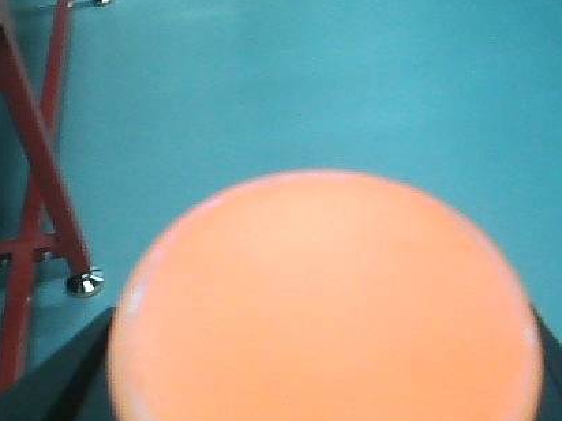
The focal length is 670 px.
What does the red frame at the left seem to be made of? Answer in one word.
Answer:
Metal
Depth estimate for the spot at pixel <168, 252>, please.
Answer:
Approx. 9 cm
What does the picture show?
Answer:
A large, blurry, rounded orange object fills the lower part of the view, in front of a teal surface with a dark red frame at the left.
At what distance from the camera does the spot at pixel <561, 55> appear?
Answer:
Approx. 203 cm
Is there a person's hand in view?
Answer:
No, there is no hand in view.
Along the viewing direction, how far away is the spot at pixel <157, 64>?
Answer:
Approx. 209 cm
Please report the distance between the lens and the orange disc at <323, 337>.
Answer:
Approx. 9 cm
